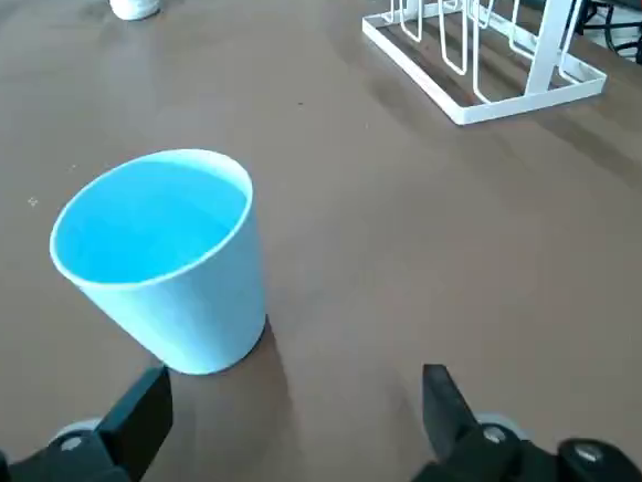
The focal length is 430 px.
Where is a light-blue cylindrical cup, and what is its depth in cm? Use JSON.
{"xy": [157, 239], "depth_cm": 20.5}
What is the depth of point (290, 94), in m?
0.392
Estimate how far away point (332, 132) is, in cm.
33.9
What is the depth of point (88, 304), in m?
0.237
